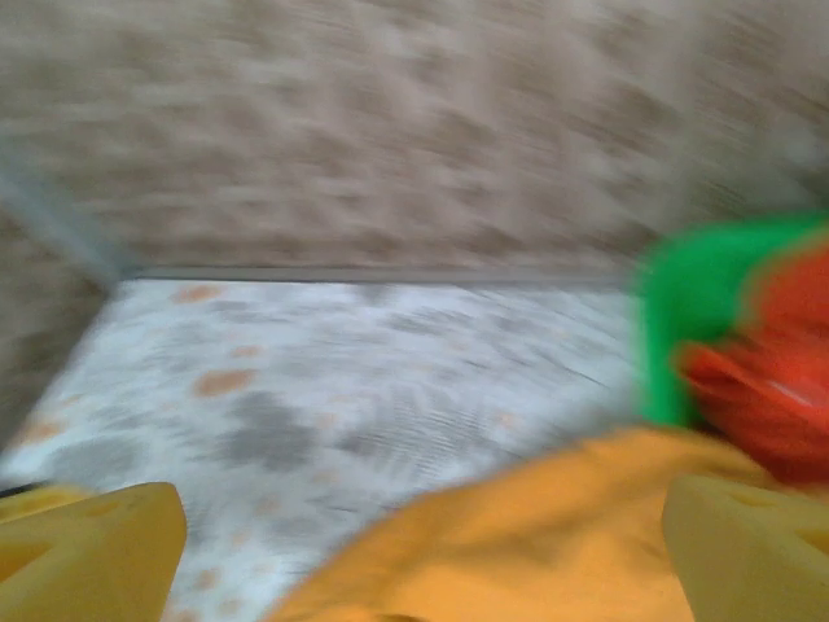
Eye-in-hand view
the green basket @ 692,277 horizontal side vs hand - right
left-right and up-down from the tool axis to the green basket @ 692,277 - 8.2 in right, then 2.6 in down
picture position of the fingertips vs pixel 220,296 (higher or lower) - lower
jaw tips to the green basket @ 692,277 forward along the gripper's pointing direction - 11.2 in
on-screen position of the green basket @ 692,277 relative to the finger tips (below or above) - above
